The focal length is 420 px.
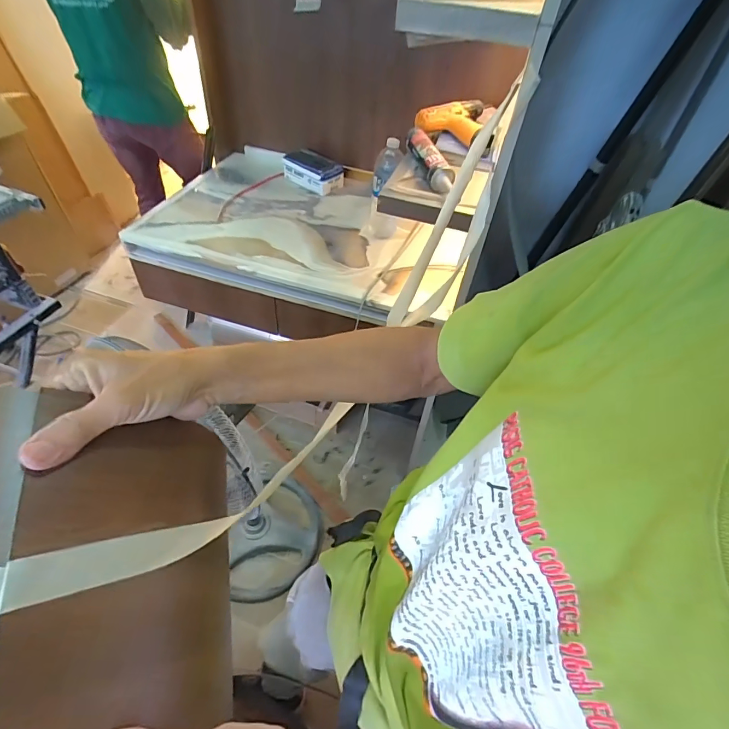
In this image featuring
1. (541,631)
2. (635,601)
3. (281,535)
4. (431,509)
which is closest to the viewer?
(635,601)

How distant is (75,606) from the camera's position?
0.232 meters

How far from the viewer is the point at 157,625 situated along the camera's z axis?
10.42 inches

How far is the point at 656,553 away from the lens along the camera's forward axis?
0.167m

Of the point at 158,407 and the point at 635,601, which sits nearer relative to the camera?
the point at 635,601

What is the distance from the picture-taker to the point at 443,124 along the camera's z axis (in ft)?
3.081

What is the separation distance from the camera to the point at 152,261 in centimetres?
112.9

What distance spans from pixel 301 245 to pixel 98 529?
94.0 centimetres

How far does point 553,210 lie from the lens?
1370 mm

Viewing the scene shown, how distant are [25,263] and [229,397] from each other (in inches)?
87.37

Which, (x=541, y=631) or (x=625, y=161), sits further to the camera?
(x=625, y=161)

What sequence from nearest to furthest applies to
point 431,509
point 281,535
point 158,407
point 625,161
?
1. point 158,407
2. point 431,509
3. point 625,161
4. point 281,535

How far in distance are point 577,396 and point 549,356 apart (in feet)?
0.120

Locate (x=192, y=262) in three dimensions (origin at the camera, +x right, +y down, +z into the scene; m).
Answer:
(-0.454, -0.269, 1.097)

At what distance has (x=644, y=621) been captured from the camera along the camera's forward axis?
168 mm

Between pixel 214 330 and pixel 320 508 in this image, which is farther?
pixel 214 330

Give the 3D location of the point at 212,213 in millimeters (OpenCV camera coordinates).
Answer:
(-456, -455, 1248)

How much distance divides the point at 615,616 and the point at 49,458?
1.000 feet

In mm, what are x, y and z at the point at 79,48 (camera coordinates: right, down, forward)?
(-902, -999, 1310)

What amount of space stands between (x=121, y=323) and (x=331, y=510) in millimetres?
1412

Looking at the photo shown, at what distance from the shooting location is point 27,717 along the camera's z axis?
0.198 m

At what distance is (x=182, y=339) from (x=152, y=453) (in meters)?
1.799

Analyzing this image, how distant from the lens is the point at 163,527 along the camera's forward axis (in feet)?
0.957
